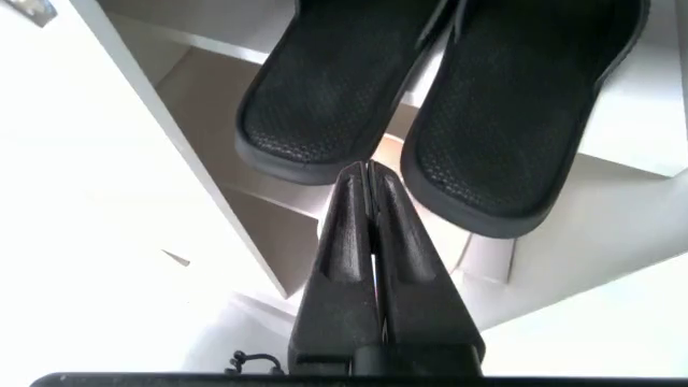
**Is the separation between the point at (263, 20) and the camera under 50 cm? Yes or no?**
yes

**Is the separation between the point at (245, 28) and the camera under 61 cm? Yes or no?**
yes

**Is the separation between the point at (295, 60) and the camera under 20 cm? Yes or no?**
no

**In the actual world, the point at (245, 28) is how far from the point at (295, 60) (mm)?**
About 63 mm, straight-line.

